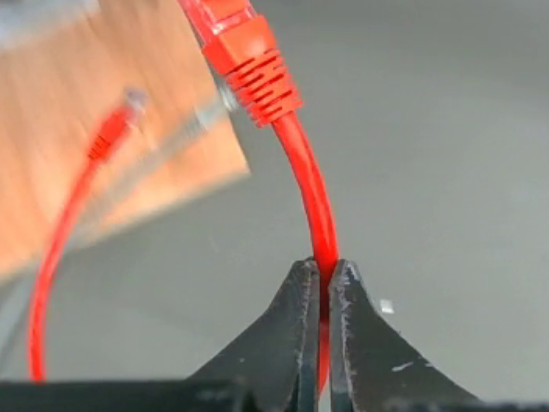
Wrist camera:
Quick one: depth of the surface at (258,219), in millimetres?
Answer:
419 millimetres
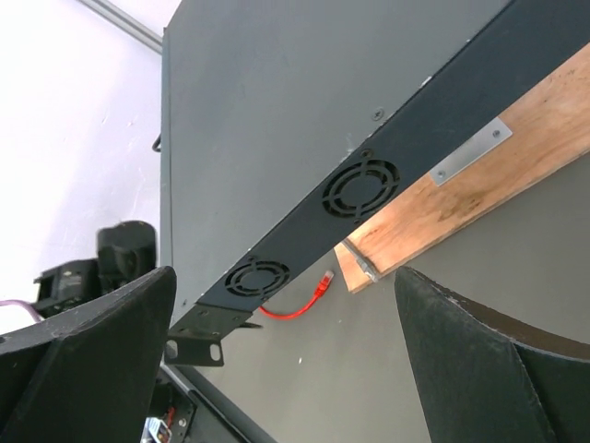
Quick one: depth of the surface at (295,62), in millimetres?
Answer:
201 millimetres
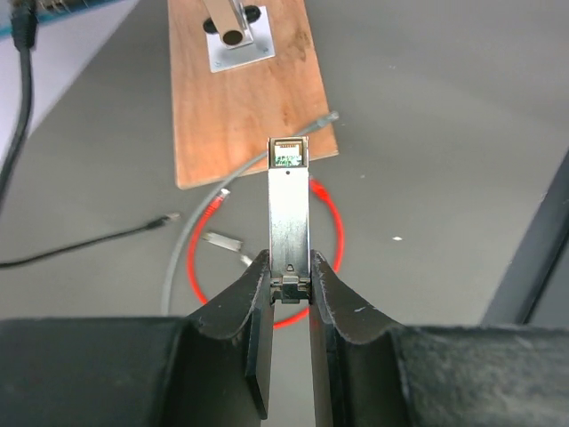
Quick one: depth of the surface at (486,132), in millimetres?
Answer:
434 millimetres
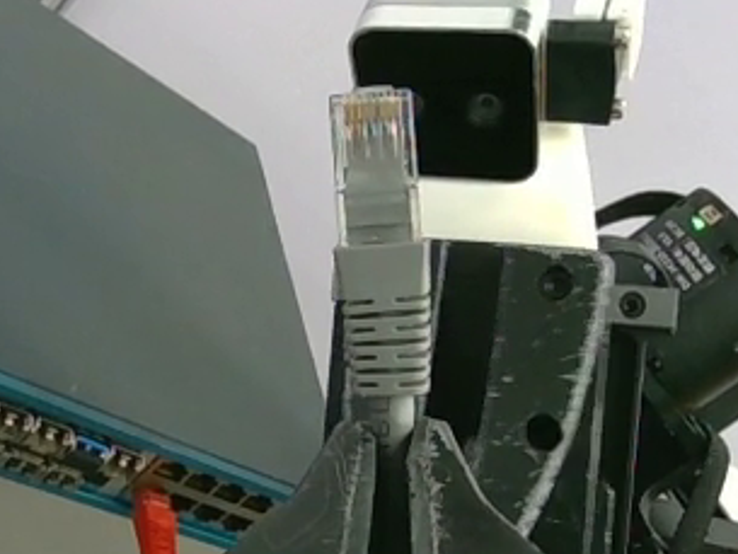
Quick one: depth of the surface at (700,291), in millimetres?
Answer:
277 millimetres
